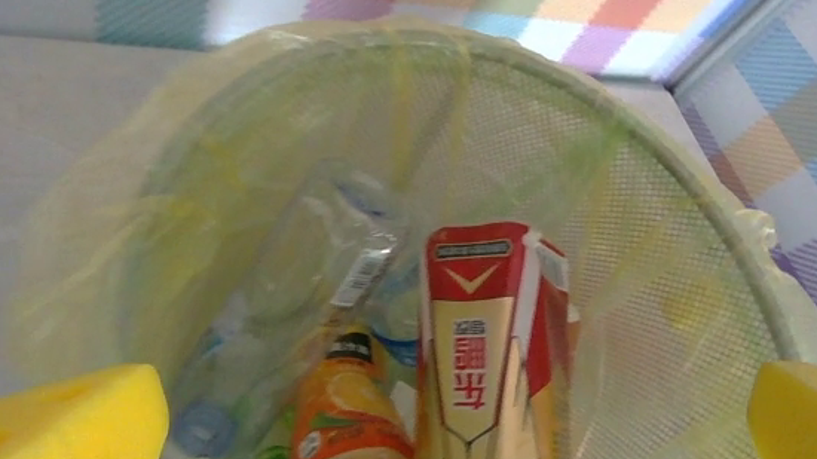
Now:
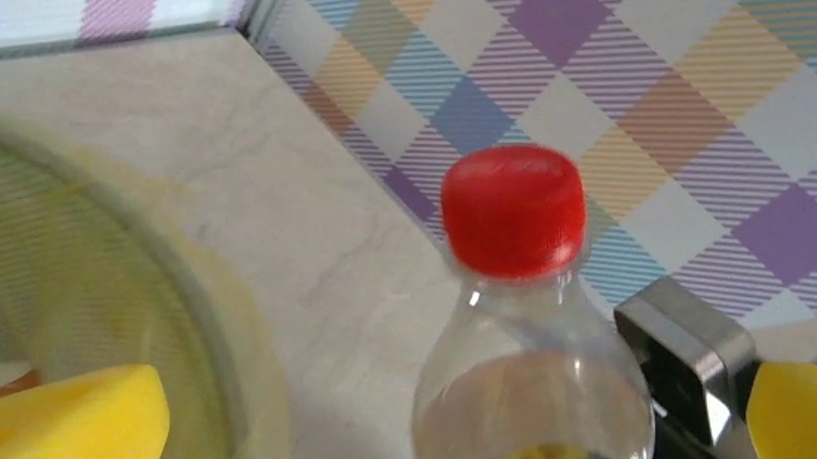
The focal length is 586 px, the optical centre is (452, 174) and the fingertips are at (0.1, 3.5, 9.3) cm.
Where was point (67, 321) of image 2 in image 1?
[629, 294]
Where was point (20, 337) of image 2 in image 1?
[577, 293]
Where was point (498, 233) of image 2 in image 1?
out of view
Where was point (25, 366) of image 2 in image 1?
[575, 315]
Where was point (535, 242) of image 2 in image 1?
out of view
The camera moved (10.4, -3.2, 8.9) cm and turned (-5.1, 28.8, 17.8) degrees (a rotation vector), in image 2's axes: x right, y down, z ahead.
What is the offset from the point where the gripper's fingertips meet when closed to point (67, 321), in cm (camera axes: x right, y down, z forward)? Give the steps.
In image 1: (629, 294)
Lens distortion: small
Corrected for the turn = (629, 294) rotated by (5.1, -28.8, -17.8) degrees = (351, 225)
Parallax in x = 351 - 67 = 284 px
Pixels from centre = 351 - 452 = -101 px
Depth = (focal length × move right - pixels from centre × move ahead) / parallax = (586 × 10.4 - (-101) × 8.9) / 284 = (6094.4 - (-898.9)) / 284 = 6993.3 / 284 = 24.6 cm
Right of the camera ≈ -16.4 cm
Down from the camera ≈ 6.3 cm
Offset = (right, down, depth) - fingertips = (-16.4, 6.3, 24.6) - (0.1, 3.5, 9.3) = (-16.5, 2.8, 15.3) cm
Between the fingers? no
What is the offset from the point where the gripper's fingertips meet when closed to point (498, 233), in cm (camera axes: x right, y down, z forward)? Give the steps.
In image 1: out of view, so can't triangulate
Depth by eye ≈ 11.4 cm
Right of the camera = (x - centre x) × depth / focal length = (498 - 452) × 11.4 / 586 = 0.9 cm
Down from the camera = (y - centre y) × depth / focal length = (233 - 174) × 11.4 / 586 = 1.1 cm
Offset = (right, down, depth) - fingertips = (0.9, 1.1, 11.4) - (0.1, 3.5, 9.3) = (0.8, -2.4, 2.1) cm
Between the fingers? no
